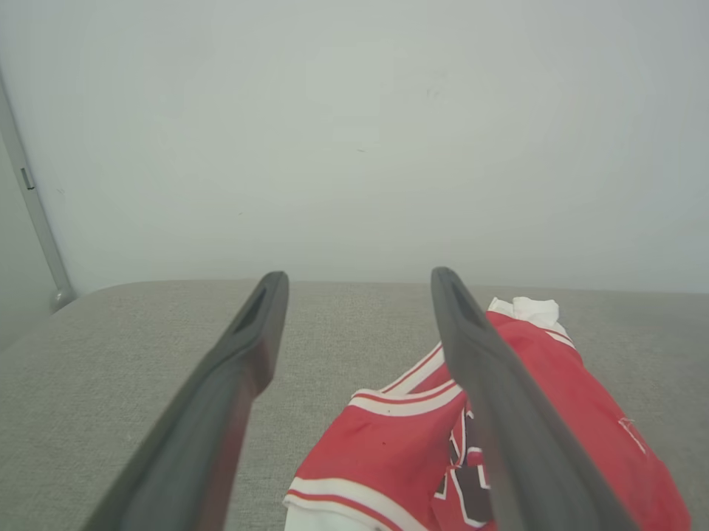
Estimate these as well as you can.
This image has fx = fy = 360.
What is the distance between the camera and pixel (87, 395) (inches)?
Its depth is about 12.4 in.
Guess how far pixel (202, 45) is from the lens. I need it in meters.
About 0.522 m from the camera.
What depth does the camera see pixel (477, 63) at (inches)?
Estimated at 20.5 in.
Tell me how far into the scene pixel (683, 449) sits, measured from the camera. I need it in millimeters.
259 mm, roughly.
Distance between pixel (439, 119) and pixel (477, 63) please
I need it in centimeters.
roughly 9.6 cm
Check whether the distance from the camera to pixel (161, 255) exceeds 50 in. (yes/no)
no
